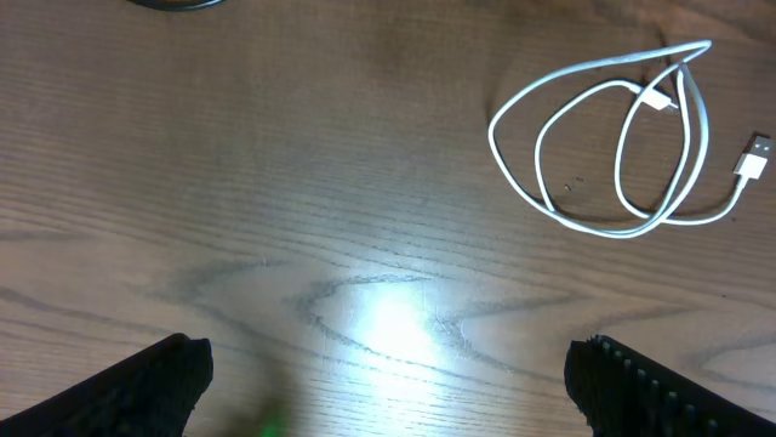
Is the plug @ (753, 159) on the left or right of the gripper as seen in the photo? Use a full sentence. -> Relative to the end effector, the plug @ (753, 159) falls on the right.
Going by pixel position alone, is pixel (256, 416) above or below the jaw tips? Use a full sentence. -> In the frame, pixel (256, 416) is below the jaw tips.
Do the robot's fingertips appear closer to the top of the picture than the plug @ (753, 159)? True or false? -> False.
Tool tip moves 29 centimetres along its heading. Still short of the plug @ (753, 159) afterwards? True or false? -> false
